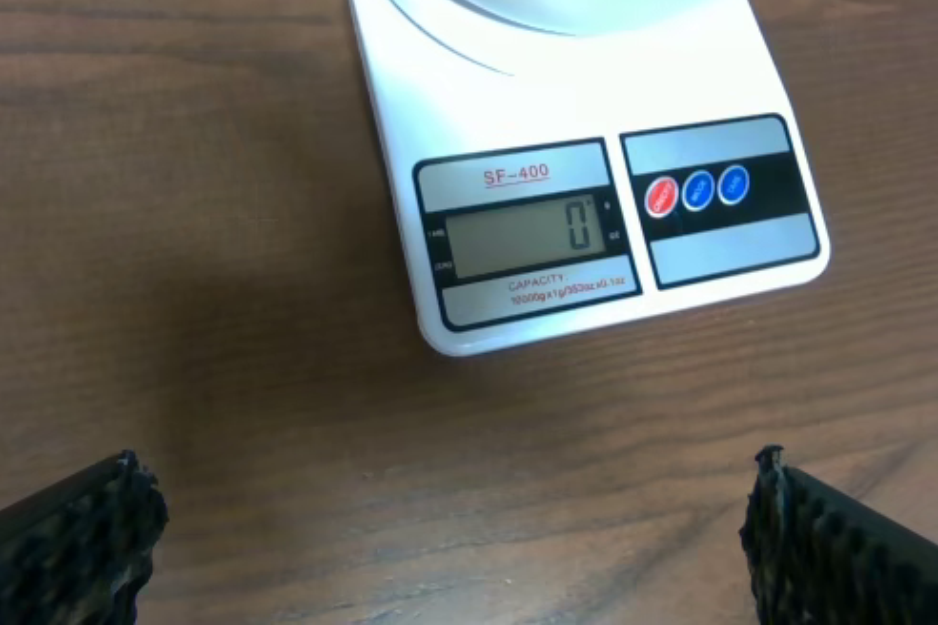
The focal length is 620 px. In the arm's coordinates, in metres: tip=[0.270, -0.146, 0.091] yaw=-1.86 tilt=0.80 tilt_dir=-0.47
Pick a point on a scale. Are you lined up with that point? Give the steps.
Scale: at (603, 193)
Spot straight below the gripper: (396, 496)
Gap right in the picture ≈ 0.063 m
Gap up in the picture ≈ 0.097 m
Picture right, in the arm's axes = (cos(yaw), sin(yaw)) = (cos(-1.86), sin(-1.86)) = (-0.285, -0.958)
Picture up, in the arm's axes = (-sin(yaw), cos(yaw)) = (0.958, -0.285)
Move = gap right × picture right + gap up × picture up = 0.063 × (-0.285, -0.958) + 0.097 × (0.958, -0.285) = (0.075, -0.088) m
Goal = tip + move = (0.270, -0.146) + (0.075, -0.088) = (0.345, -0.234) m
Distance to move = √(0.075² + (-0.088)²) = 0.116 m
Lined up (within 0.02 m)? 0.116 ≥ 0.02, so no
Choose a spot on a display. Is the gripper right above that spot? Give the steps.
Display: at (523, 235)
Spot straight below the gripper: (396, 496)
Gap right in the picture ≈ 0.036 m
Gap up in the picture ≈ 0.080 m
Picture right, in the arm's axes = (cos(yaw), sin(yaw)) = (cos(-1.86), sin(-1.86)) = (-0.285, -0.958)
Picture up, in the arm's axes = (-sin(yaw), cos(yaw)) = (0.958, -0.285)
Move = gap right × picture right + gap up × picture up = 0.036 × (-0.285, -0.958) + 0.080 × (0.958, -0.285) = (0.066, -0.057) m
Goal = tip + move = (0.270, -0.146) + (0.066, -0.057) = (0.336, -0.203) m
Distance to move = √(0.066² + (-0.057)²) = 0.087 m
Lined up (within 0.02 m)? 0.087 ≥ 0.02, so no
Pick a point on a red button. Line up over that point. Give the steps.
Red button: at (664, 189)
Spot straight below the gripper: (396, 496)
Gap right in the picture ≈ 0.086 m
Gap up in the picture ≈ 0.101 m
Picture right, in the arm's axes = (cos(yaw), sin(yaw)) = (cos(-1.86), sin(-1.86)) = (-0.285, -0.958)
Picture up, in the arm's axes = (-sin(yaw), cos(yaw)) = (0.958, -0.285)
Move = gap right × picture right + gap up × picture up = 0.086 × (-0.285, -0.958) + 0.101 × (0.958, -0.285) = (0.072, -0.111) m
Goal = tip + move = (0.270, -0.146) + (0.072, -0.111) = (0.342, -0.257) m
Distance to move = √(0.072² + (-0.111)²) = 0.132 m
Already lined up (within 0.02 m)? 0.132 ≥ 0.02, so no
